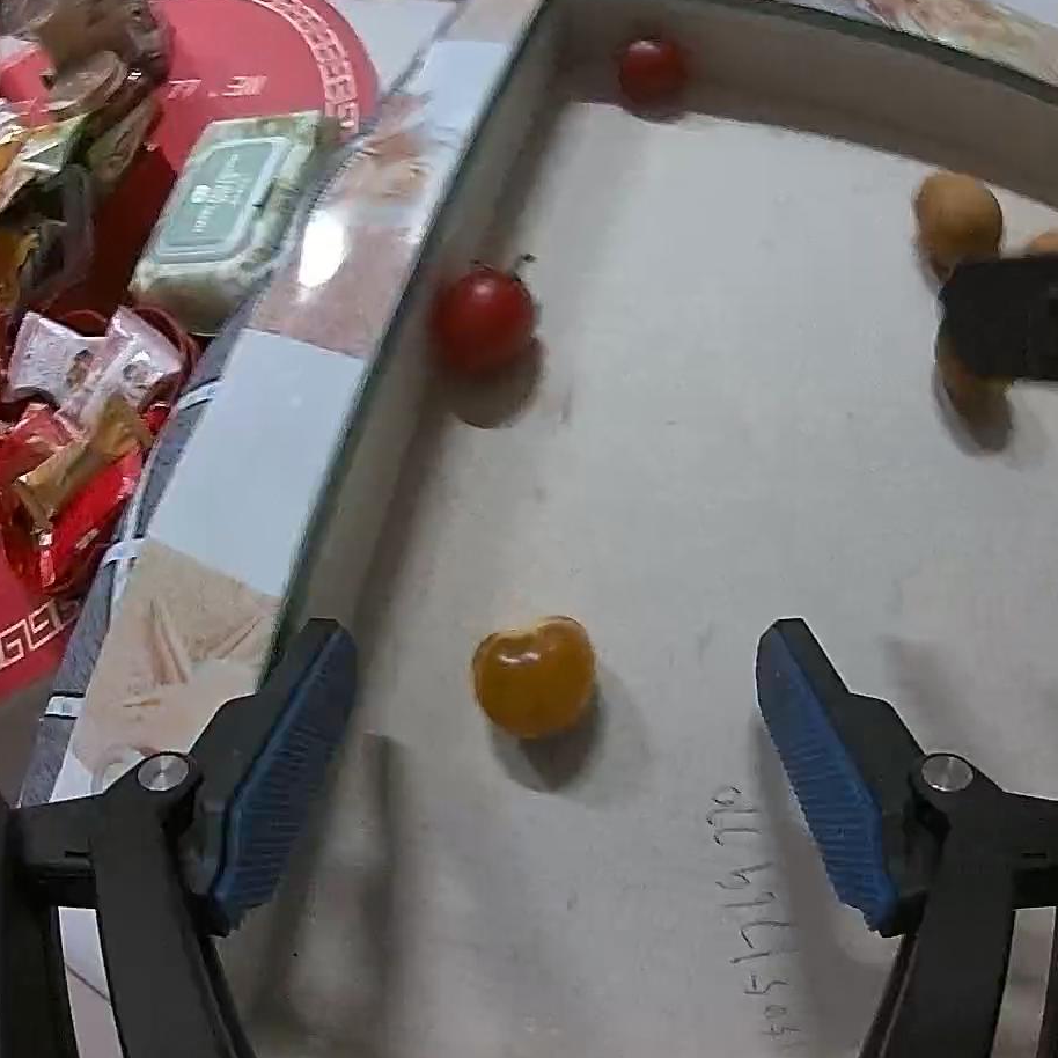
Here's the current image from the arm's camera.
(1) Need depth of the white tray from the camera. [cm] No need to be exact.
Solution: 15 centimeters, roughly.
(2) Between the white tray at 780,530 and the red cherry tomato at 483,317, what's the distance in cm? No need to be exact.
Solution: Approximately 8 centimeters.
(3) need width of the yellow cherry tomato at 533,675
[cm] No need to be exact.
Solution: I'd say 2 centimeters.
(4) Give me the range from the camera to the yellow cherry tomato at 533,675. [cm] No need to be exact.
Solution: That's 12 centimeters.
